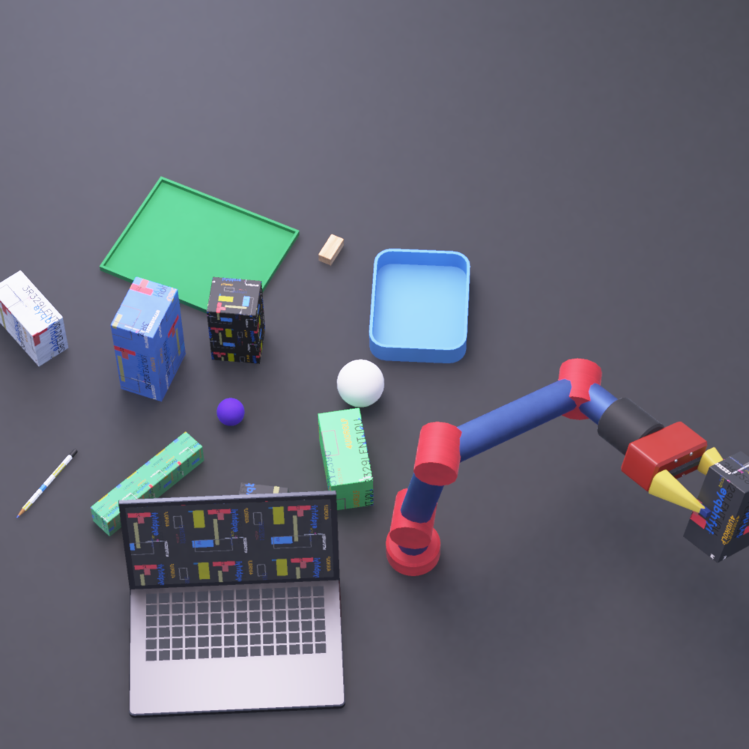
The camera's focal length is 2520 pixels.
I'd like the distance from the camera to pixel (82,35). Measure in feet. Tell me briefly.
In this image, the depth of pixel (82,35) is roughly 14.3ft.
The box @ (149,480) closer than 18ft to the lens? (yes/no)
yes
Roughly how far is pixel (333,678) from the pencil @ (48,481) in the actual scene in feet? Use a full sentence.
Measured point to point, pixel (333,678) and the pencil @ (48,481) are 1.8ft apart.
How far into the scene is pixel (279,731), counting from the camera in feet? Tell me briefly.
The scene depth at pixel (279,731) is 11.9ft.
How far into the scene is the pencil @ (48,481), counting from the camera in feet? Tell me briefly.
The z-distance from the camera to the pencil @ (48,481) is 12.6ft.
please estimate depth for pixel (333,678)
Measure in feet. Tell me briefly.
In this image, the depth of pixel (333,678) is roughly 12.0ft.
